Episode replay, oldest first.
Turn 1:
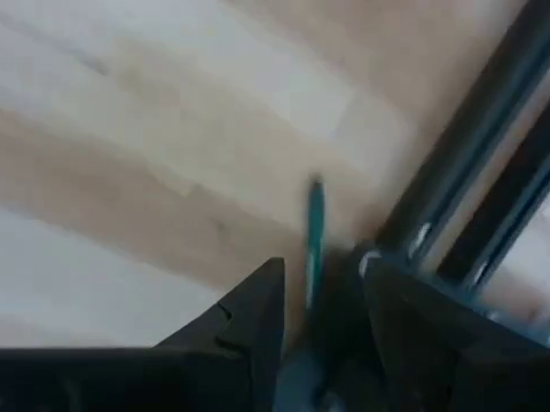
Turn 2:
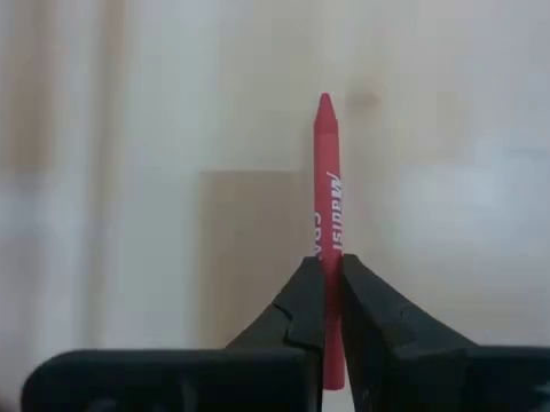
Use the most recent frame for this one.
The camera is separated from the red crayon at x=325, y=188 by 10 centimeters.
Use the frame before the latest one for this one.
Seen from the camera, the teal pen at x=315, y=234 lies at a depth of 19 centimeters.
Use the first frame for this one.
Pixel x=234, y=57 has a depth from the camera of 15 centimeters.
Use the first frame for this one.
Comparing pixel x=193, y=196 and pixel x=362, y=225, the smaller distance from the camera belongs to pixel x=193, y=196.
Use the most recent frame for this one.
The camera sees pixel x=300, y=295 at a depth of 8 centimeters.
